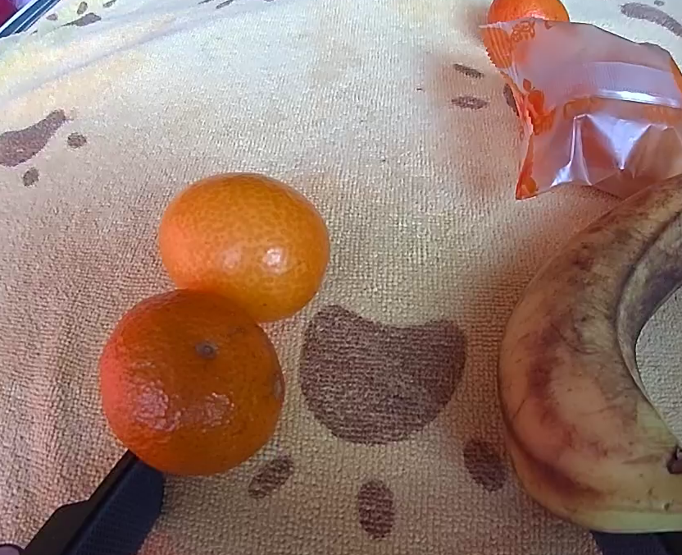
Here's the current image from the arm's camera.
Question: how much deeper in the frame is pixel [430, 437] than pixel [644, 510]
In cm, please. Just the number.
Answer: 4.7

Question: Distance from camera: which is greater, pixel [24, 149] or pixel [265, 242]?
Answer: pixel [24, 149]

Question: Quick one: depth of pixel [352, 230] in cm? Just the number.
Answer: 15.4

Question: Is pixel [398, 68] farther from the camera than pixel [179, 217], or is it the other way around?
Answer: pixel [398, 68]

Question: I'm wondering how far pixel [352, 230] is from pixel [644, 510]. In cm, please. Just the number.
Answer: 11.2

